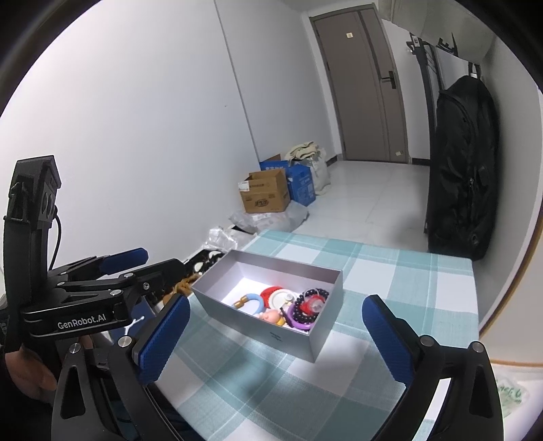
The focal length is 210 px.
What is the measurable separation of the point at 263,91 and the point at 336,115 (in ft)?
3.881

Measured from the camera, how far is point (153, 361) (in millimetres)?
60

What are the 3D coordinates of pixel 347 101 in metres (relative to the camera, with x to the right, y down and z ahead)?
(0.813, -1.550, 1.971)

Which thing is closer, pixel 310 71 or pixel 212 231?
pixel 212 231

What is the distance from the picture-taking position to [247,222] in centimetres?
126.1

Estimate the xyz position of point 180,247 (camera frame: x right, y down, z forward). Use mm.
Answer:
(-542, 70, 1086)

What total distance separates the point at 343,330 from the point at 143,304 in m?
0.925

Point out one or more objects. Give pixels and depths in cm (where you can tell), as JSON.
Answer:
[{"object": "teal checked tablecloth", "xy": [272, 383], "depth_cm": 18.8}, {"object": "light blue ring", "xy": [253, 302]}, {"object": "dark bead bracelet", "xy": [311, 307]}, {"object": "open grey box", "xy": [258, 326], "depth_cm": 21.0}, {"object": "black bag", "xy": [462, 170]}]

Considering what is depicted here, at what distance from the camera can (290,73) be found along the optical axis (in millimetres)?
1514

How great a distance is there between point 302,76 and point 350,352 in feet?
7.426

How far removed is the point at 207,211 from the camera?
118.8 centimetres

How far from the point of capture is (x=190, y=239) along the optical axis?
1.129 meters

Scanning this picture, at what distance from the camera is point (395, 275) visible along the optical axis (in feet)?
0.919

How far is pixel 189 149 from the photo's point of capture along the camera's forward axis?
3.313ft

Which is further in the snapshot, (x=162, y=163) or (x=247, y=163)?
(x=247, y=163)

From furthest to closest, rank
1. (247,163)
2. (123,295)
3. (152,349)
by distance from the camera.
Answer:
(247,163) > (123,295) > (152,349)

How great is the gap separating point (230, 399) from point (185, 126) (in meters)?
1.185

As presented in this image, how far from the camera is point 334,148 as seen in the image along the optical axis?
7.821 feet
